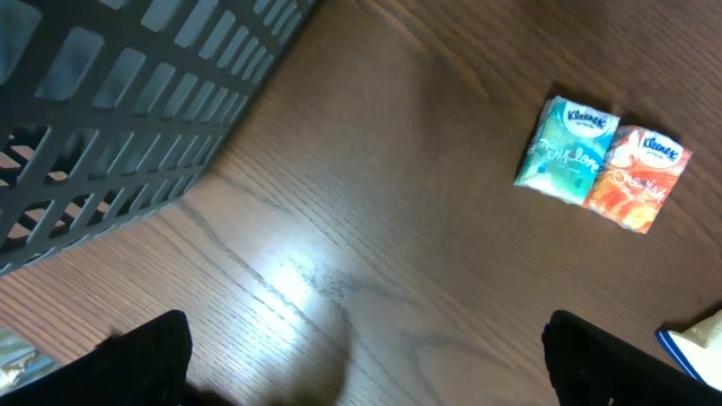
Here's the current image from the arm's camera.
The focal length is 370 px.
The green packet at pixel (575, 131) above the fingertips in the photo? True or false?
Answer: True
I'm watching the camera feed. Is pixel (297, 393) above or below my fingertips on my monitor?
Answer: Below
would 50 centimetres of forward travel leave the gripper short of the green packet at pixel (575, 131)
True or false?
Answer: False
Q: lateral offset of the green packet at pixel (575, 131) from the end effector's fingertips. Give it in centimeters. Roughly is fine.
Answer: 16 centimetres to the right
